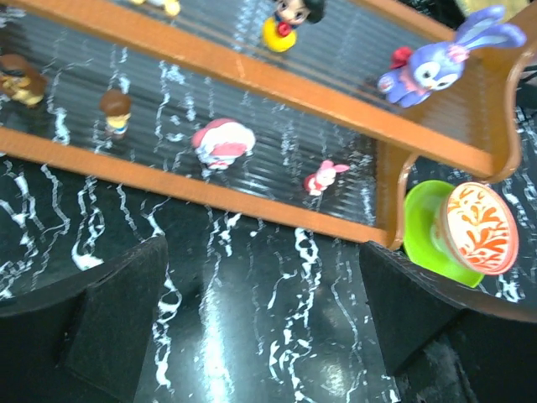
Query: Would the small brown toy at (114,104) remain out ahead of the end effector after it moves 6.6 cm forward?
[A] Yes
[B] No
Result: [A] Yes
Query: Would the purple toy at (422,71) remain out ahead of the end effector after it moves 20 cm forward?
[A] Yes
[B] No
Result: [B] No
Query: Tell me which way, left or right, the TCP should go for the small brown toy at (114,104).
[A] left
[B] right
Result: [A] left
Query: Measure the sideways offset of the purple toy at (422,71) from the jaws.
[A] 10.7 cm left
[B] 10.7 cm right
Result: [B] 10.7 cm right
